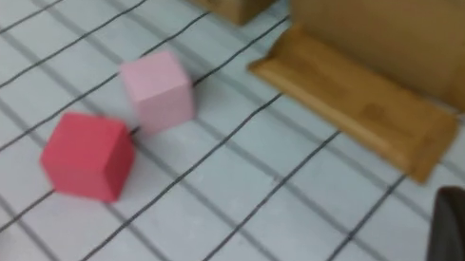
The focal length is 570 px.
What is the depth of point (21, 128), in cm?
36.7
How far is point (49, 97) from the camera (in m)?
0.386
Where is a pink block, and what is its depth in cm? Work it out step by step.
Location: (88, 153)
Edges: (46, 147), (131, 164)
Size in pixels = √((131 − 46)² + (164 − 147)²) = 87 px
Real size ≈ 5.0 cm
Distance = focal length × real size ÷ size in pixels = 570 × 5.0 ÷ 87 = 32.8 cm
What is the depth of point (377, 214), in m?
0.330
